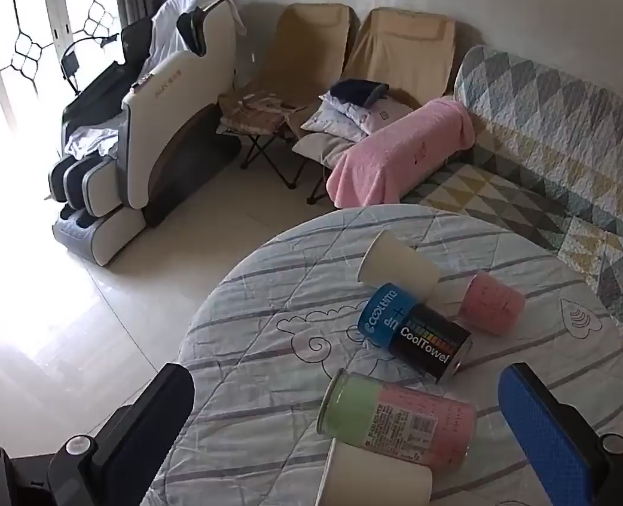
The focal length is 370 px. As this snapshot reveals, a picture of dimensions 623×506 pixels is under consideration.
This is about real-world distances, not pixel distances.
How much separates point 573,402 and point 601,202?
105.3cm

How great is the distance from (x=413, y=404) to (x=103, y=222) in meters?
1.631

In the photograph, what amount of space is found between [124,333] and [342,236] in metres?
1.164

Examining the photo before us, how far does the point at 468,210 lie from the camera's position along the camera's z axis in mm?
1084

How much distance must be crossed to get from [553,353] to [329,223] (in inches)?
14.41

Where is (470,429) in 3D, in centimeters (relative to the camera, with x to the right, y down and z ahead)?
(13.0, 14.7, 25.9)

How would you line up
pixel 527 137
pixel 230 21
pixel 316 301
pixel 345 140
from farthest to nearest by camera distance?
1. pixel 230 21
2. pixel 345 140
3. pixel 527 137
4. pixel 316 301

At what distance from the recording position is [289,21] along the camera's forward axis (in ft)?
5.854

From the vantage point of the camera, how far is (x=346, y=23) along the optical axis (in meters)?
1.601

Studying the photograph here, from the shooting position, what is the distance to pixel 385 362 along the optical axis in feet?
1.257

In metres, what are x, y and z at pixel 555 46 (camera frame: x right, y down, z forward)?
(0.913, -0.808, 1.020)

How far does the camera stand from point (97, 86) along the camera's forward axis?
1640 millimetres

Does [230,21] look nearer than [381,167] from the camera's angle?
No

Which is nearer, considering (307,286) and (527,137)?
(307,286)

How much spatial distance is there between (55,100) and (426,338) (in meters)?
2.584

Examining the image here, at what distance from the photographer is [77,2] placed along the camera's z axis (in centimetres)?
166.4

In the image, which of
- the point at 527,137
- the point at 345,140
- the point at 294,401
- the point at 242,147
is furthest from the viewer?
the point at 242,147

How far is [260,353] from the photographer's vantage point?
0.404 m

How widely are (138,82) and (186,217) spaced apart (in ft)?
2.363

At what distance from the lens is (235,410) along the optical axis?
35.3 cm

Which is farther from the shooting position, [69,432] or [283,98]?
[283,98]

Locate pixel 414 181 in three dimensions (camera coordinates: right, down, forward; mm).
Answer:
(328, -232, 1135)

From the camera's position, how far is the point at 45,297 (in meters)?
1.465
